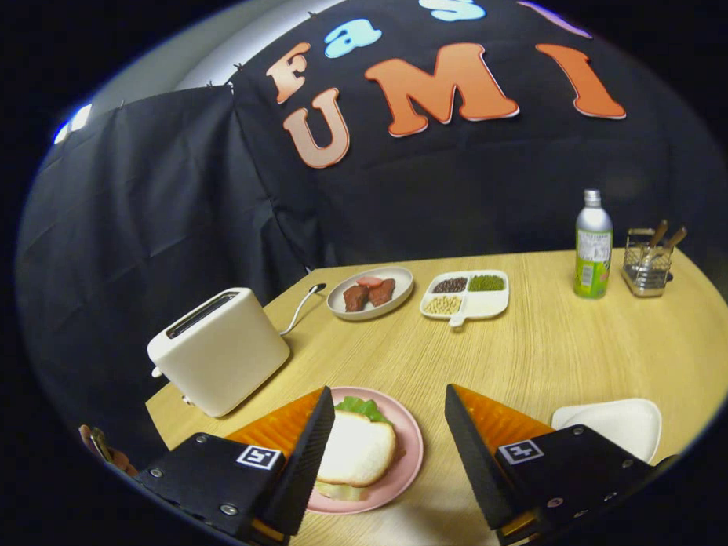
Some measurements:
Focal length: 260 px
Operator: What distance separates the pink plate seen at x=412, y=447 from the camera?
(A) 3.6 inches
(B) 1.8 inches
(C) 15.0 inches
(D) 7.4 inches
Robot: (D)
Operator: How far does the leafy greens seen at x=362, y=405 lie from the point of view of this shot?
(A) 1.0 inches
(B) 4.7 inches
(C) 2.2 inches
(D) 10.1 inches
Robot: (D)
Operator: What distance separates pixel x=375, y=242 from the camera?
(A) 9.7 inches
(B) 36.8 inches
(C) 18.9 inches
Robot: (B)
Operator: Which object lies further away from the lens, pixel x=345, y=340 or pixel x=231, y=279?
(A) pixel x=231, y=279
(B) pixel x=345, y=340
Robot: (A)
Operator: Please report the distance between the lens and pixel x=422, y=314.
(A) 32.4 inches
(B) 5.0 inches
(C) 17.4 inches
(D) 9.3 inches
Robot: (C)
Operator: Where along the depth axis is pixel x=336, y=456, counting from the camera?
(A) 4.2 inches
(B) 6.9 inches
Robot: (B)
Operator: Which of these is closer to the viewer: pixel x=547, y=431 or pixel x=285, y=264?
(A) pixel x=285, y=264
(B) pixel x=547, y=431
Robot: (B)
Operator: dist the leafy greens seen at x=362, y=405 to pixel x=336, y=456?
(A) 20.5 inches
(B) 3.4 inches
(C) 11.3 inches
(D) 6.2 inches
Robot: (B)
